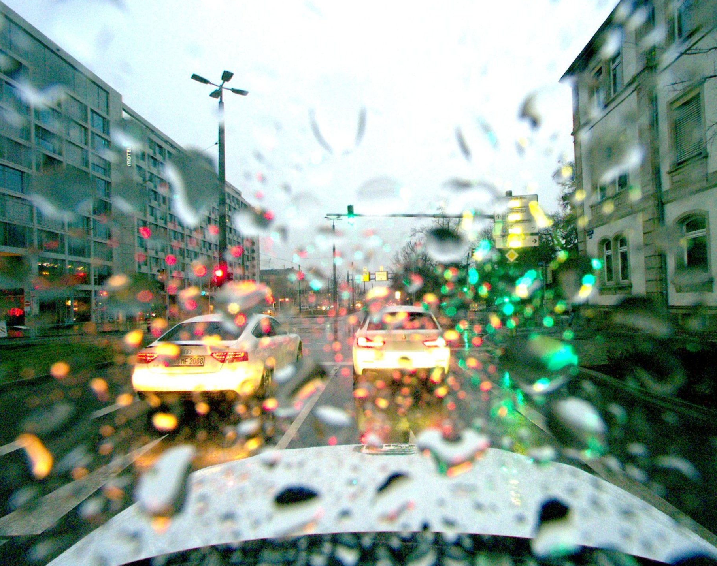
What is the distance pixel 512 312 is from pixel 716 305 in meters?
25.8

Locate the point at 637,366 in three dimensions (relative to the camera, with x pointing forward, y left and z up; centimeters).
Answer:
(664, -508, -151)

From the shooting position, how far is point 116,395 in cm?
514

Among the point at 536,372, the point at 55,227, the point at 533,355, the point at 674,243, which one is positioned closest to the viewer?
the point at 536,372

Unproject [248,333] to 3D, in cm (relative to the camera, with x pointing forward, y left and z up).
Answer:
(596, 167, -78)

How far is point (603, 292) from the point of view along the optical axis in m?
16.1

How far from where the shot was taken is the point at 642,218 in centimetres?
1348

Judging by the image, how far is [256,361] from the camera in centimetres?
553

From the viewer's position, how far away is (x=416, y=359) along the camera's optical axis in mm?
6387

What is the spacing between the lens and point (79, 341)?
1947 cm

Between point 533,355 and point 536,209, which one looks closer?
point 533,355

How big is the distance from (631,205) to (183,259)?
75.6m

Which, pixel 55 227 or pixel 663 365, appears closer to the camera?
pixel 663 365

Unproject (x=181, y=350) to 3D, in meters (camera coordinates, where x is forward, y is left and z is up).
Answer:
(5.38, 2.41, -0.93)

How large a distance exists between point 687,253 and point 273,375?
44.8 ft

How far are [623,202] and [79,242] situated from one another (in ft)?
202

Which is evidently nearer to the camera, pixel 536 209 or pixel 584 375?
pixel 584 375

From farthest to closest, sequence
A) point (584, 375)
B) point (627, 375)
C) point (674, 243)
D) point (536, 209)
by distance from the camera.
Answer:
point (536, 209) > point (674, 243) > point (584, 375) > point (627, 375)

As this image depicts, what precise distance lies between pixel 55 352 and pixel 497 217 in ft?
57.9

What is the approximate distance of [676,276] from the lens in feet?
39.9

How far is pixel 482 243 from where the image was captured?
53.8ft

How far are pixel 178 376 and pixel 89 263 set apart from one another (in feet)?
199

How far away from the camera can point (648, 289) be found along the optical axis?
42.9 feet
